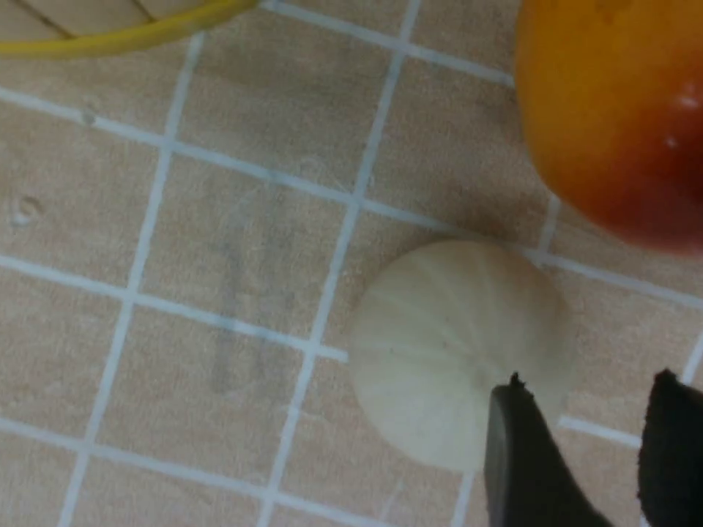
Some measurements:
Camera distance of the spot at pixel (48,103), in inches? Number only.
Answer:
6.5
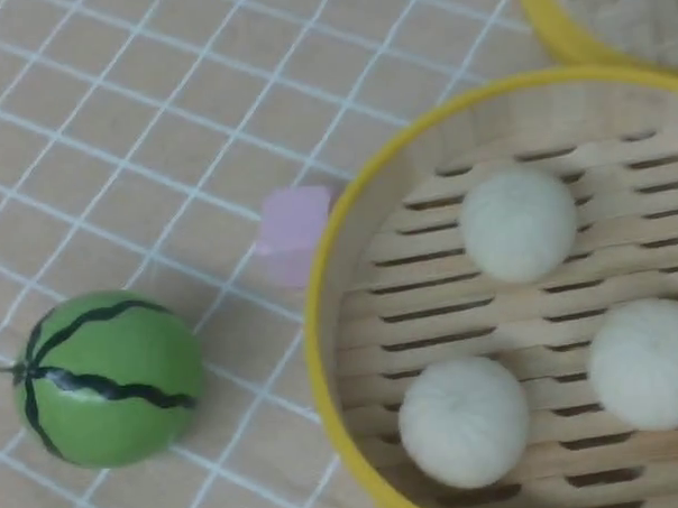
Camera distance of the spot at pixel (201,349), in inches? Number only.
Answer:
20.1
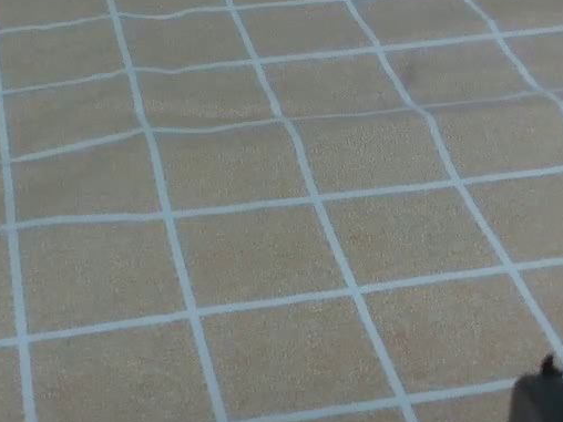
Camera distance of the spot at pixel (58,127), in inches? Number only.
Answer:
13.0
